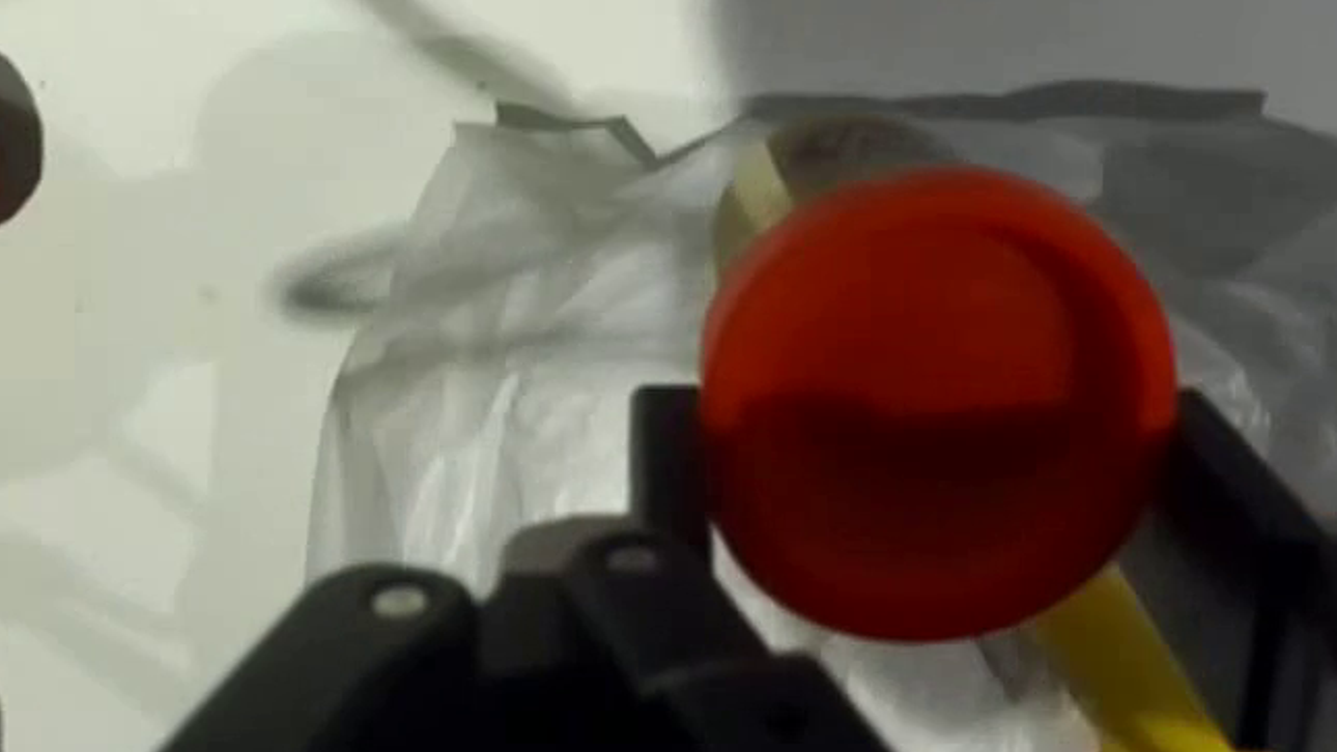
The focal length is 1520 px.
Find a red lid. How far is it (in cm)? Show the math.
Position in the image: (937, 342)
Edge pixels: (704, 436), (1173, 373)
Apparent size = sqrt((1173 - 704)^2 + (436 - 373)^2) = 473 px
Real size: about 4.7 cm
Depth = focal length * real size / apparent size = 1520 * 4.7 / 473 = 15.1 cm
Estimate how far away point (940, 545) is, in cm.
15.5
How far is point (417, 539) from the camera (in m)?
0.303
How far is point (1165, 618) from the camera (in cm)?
15.5
